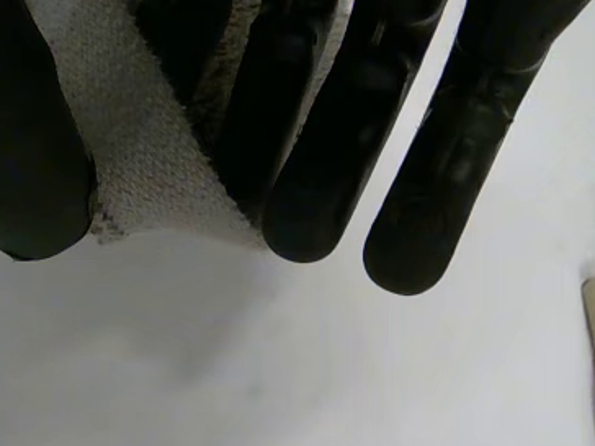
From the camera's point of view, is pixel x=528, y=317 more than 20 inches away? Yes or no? No.
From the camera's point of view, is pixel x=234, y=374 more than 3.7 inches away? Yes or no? Yes.
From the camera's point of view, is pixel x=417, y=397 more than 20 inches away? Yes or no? No.
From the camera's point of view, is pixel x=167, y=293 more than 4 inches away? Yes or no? Yes.
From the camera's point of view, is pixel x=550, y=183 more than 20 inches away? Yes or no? No.
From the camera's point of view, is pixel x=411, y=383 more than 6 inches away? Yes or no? Yes.
